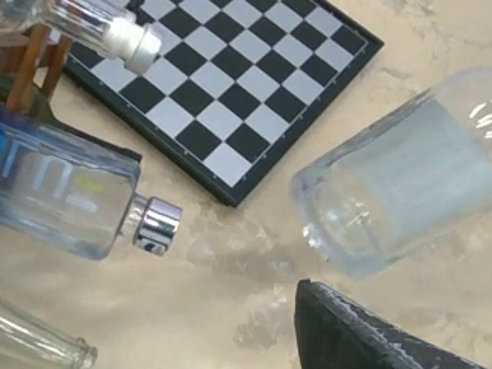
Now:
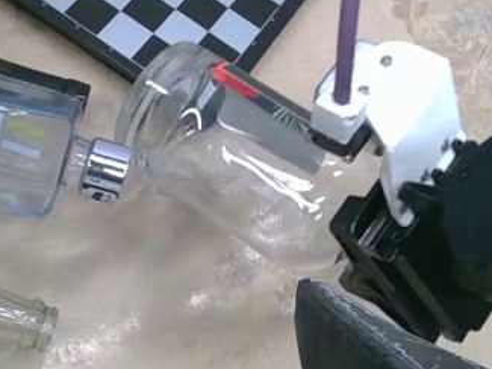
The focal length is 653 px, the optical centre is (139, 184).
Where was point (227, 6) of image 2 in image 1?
[261, 101]
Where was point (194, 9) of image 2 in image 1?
[232, 101]
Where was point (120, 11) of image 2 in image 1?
[167, 96]
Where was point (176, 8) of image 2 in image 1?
[216, 98]
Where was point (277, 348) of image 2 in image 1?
out of view
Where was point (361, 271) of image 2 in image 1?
hidden
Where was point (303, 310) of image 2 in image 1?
on the gripper
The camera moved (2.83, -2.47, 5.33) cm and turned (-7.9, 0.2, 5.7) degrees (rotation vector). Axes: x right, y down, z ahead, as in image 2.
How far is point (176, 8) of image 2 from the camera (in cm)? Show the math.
In image 1: (216, 98)
Lens distortion: small
Without the rotation = (216, 98) rotated by (7.9, -0.2, -5.7) degrees = (202, -3)
Disparity in x = 202 - 176 = 26 px
Pixels from centre = 202 - 139 = 63 px
Depth = (focal length * move right - pixels from centre * move ahead) / disparity = (653 * 2.83 - 63 * 5.33) / 26 = (1847.99 - 335.79) / 26 = 1512.2 / 26 = 58.2 cm
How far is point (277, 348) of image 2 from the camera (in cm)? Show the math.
In image 1: out of view, so can't triangulate
Depth by eye: about 49.0 cm
